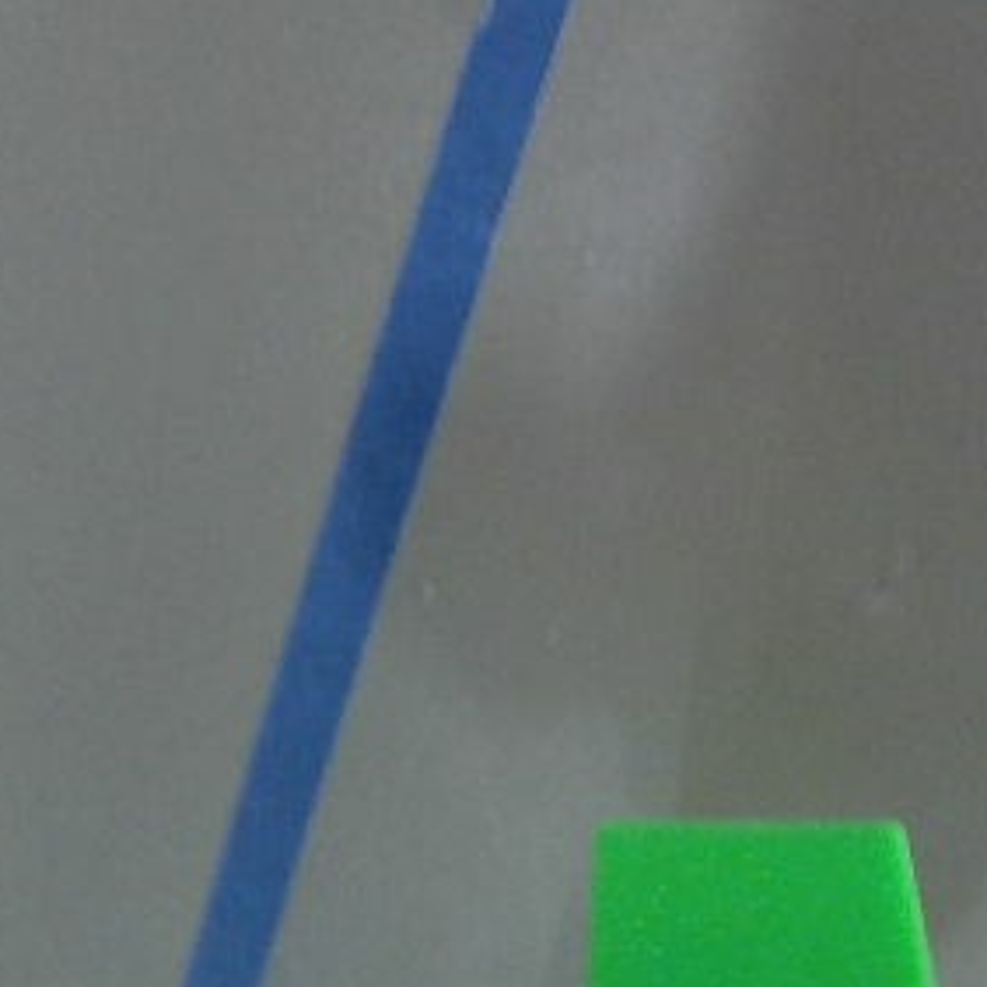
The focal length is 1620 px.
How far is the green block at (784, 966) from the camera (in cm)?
14.9
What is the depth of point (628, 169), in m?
0.198
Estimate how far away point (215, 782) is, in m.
0.217
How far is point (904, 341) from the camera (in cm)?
19.9
